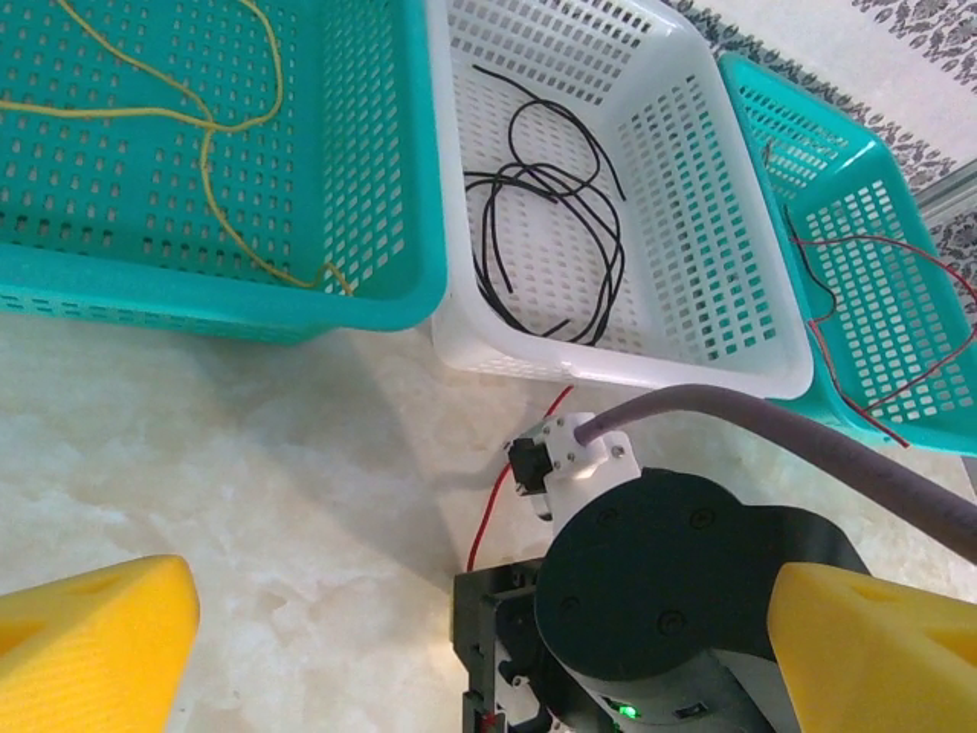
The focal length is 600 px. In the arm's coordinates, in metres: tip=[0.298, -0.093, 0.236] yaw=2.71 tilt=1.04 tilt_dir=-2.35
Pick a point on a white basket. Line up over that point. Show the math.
White basket: pixel (704, 313)
Where the gripper would land: (229, 653)
Error right in the image ≈ 0.281 m
Error up in the image ≈ 0.237 m
Image right, in the arm's axes = (cos(yaw), sin(yaw)) = (cos(2.71), sin(2.71)) = (-0.908, 0.418)
Image up, in the arm's axes = (-sin(yaw), cos(yaw)) = (-0.418, -0.908)
Move = error right * image right + error up * image up = 0.281 * (-0.908, 0.418) + 0.237 * (-0.418, -0.908) = (-0.354, -0.098) m
New position = tip + move = (0.298, -0.093) + (-0.354, -0.098) = (-0.056, -0.191) m
Length of the move = sqrt((-0.354)^2 + (-0.098)^2) = 0.367 m
Lined up before the move (within 0.02 m)? 0.367 >= 0.02, so no
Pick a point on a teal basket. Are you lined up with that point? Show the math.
Teal basket: pixel (113, 237)
Where the gripper would land: (229, 653)
Error right in the image ≈ -0.095 m
Error up in the image ≈ 0.191 m
Image right, in the arm's axes = (cos(yaw), sin(yaw)) = (cos(2.71), sin(2.71)) = (-0.908, 0.418)
Image up, in the arm's axes = (-sin(yaw), cos(yaw)) = (-0.418, -0.908)
Move = error right * image right + error up * image up = -0.095 * (-0.908, 0.418) + 0.191 * (-0.418, -0.908) = (0.006, -0.213) m
New position = tip + move = (0.298, -0.093) + (0.006, -0.213) = (0.304, -0.306) m
Length of the move = sqrt(0.006^2 + (-0.213)^2) = 0.213 m
Lined up (within 0.02 m)? 0.213 >= 0.02, so no
